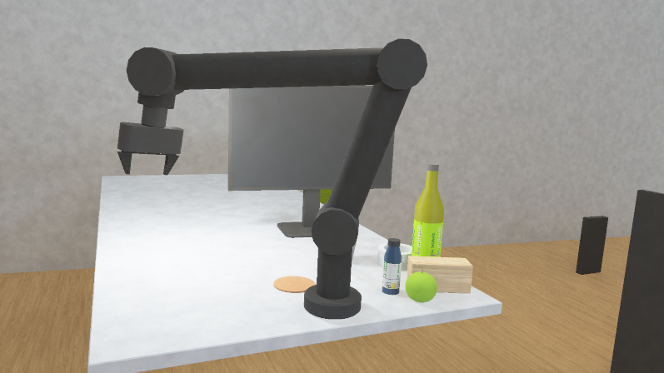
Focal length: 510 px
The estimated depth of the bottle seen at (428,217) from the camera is 1.3 meters.
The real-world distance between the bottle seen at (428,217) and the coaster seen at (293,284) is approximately 0.4 meters.
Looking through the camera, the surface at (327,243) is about 1.0 meters away.
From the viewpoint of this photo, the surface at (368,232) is 1.8 meters away.
